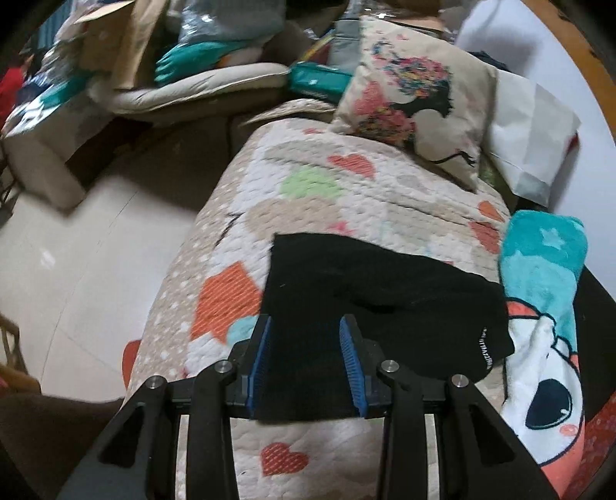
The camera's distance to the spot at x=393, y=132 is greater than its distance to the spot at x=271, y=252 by 16 cm.
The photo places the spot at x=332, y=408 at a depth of 20 cm.
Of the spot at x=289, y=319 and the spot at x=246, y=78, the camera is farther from the spot at x=246, y=78.
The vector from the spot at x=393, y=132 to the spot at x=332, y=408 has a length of 51 cm.
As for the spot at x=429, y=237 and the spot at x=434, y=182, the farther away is the spot at x=434, y=182.
